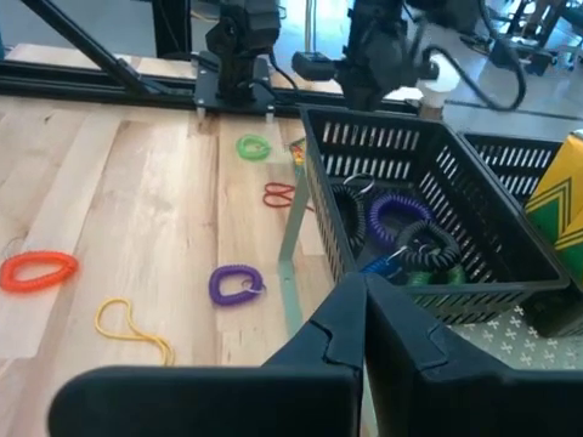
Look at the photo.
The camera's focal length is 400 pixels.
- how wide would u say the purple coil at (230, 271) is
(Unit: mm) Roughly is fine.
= 52
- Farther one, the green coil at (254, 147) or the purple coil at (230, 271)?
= green coil
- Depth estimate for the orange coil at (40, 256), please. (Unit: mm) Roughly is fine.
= 369
